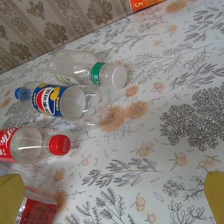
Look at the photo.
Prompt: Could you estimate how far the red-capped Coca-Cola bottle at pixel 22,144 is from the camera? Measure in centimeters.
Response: The red-capped Coca-Cola bottle at pixel 22,144 sits about 27.6 cm away.

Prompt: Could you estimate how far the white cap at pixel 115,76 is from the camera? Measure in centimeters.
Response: The white cap at pixel 115,76 sits about 27.8 cm away.

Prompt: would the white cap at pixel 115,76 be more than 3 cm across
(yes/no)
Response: yes

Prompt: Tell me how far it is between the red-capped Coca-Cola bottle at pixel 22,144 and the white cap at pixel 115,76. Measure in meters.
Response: Best guess: 0.176 m.

